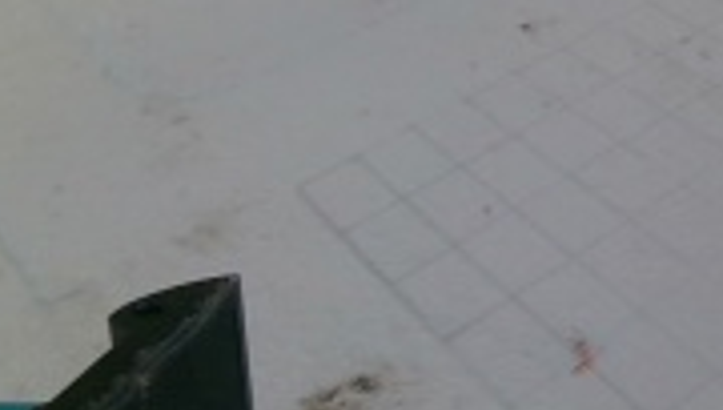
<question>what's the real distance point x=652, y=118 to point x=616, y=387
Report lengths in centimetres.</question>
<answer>9.6 centimeters</answer>
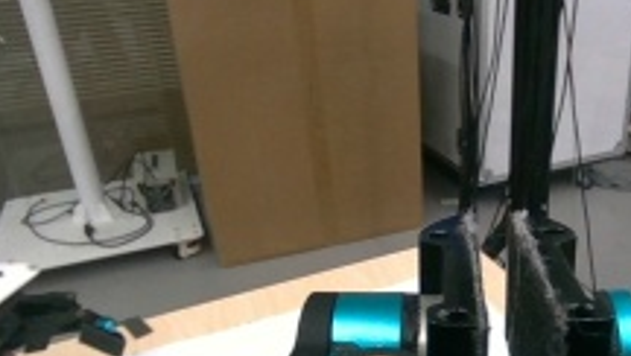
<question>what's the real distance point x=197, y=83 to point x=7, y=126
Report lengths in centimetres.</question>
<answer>110.5 centimeters</answer>
